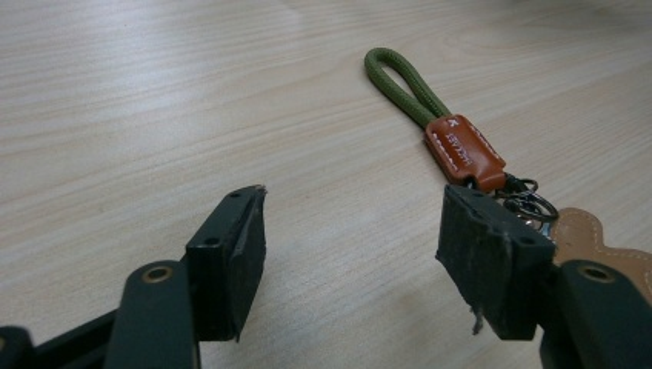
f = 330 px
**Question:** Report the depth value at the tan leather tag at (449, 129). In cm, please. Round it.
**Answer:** The tan leather tag at (449, 129) sits about 15 centimeters away.

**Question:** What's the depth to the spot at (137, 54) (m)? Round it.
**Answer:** 0.18 meters from the camera.

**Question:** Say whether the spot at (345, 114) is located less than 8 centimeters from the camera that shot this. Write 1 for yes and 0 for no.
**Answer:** 0

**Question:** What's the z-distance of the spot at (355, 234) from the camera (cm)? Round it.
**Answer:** Roughly 13 centimeters from the viewpoint.

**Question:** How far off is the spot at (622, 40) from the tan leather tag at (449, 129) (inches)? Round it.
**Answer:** Just about 9 inches.

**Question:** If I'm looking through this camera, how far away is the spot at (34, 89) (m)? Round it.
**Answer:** It's about 0.15 meters away.

